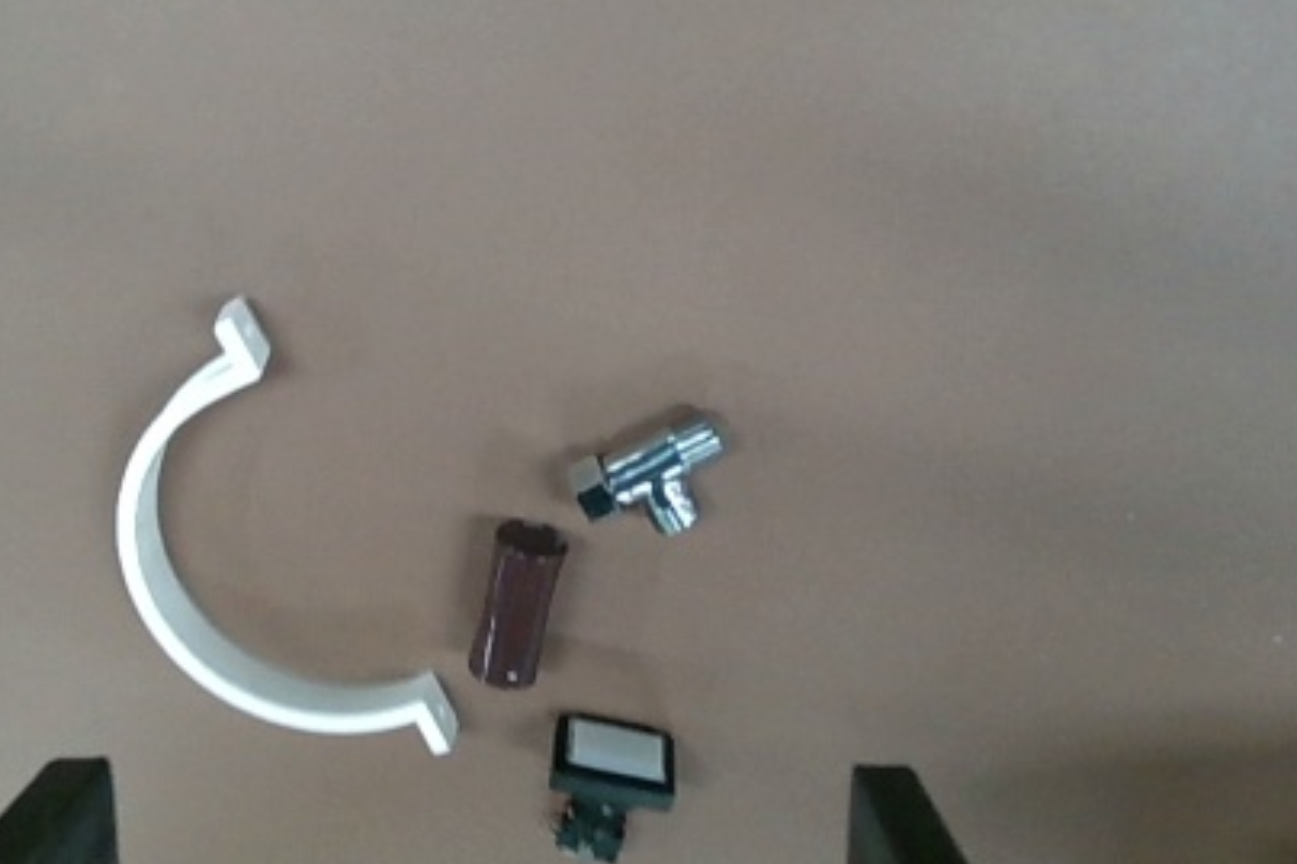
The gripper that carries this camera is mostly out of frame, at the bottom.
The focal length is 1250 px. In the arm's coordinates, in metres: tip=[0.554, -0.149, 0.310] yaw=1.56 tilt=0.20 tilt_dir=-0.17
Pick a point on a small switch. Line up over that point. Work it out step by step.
Small switch: pixel (614, 762)
Going straight down, the gripper lands at: (557, 292)
Offset right in the picture ≈ 0.021 m
Offset up in the picture ≈ -0.192 m
Picture right, in the arm's axes = (cos(yaw), sin(yaw)) = (cos(1.56), sin(1.56)) = (0.011, 1.000)
Picture up, in the arm's axes = (-sin(yaw), cos(yaw)) = (-1.000, 0.011)
Move = offset right × picture right + offset up × picture up = 0.021 × (0.011, 1.000) + (-0.192) × (-1.000, 0.011) = (0.192, 0.019) m
Goal = tip + move = (0.554, -0.149) + (0.192, 0.019) = (0.746, -0.130) m
Distance to move = √(0.192² + 0.019²) = 0.193 m
Lined up before moving (within 0.02 m)? 0.193 ≥ 0.02, so no
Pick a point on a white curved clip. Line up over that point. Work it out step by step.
White curved clip: pixel (162, 592)
Going straight down, the gripper lands at: (557, 292)
Offset right in the picture ≈ -0.161 m
Offset up in the picture ≈ -0.121 m
Picture right, in the arm's axes = (cos(yaw), sin(yaw)) = (cos(1.56), sin(1.56)) = (0.011, 1.000)
Picture up, in the arm's axes = (-sin(yaw), cos(yaw)) = (-1.000, 0.011)
Move = offset right × picture right + offset up × picture up = -0.161 × (0.011, 1.000) + (-0.121) × (-1.000, 0.011) = (0.119, -0.162) m
Goal = tip + move = (0.554, -0.149) + (0.119, -0.162) = (0.673, -0.311) m
Distance to move = √(0.119² + (-0.162)²) = 0.201 m
Lined up before moving (within 0.02 m)? 0.201 ≥ 0.02, so no
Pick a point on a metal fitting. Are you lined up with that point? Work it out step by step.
Metal fitting: pixel (646, 473)
Going straight down, the gripper lands at: (557, 292)
Offset right in the picture ≈ 0.034 m
Offset up in the picture ≈ -0.067 m
Picture right, in the arm's axes = (cos(yaw), sin(yaw)) = (cos(1.56), sin(1.56)) = (0.011, 1.000)
Picture up, in the arm's axes = (-sin(yaw), cos(yaw)) = (-1.000, 0.011)
Move = offset right × picture right + offset up × picture up = 0.034 × (0.011, 1.000) + (-0.067) × (-1.000, 0.011) = (0.067, 0.033) m
Goal = tip + move = (0.554, -0.149) + (0.067, 0.033) = (0.621, -0.116) m
Distance to move = √(0.067² + 0.033²) = 0.075 m
Lined up (within 0.02 m)? 0.075 ≥ 0.02, so no
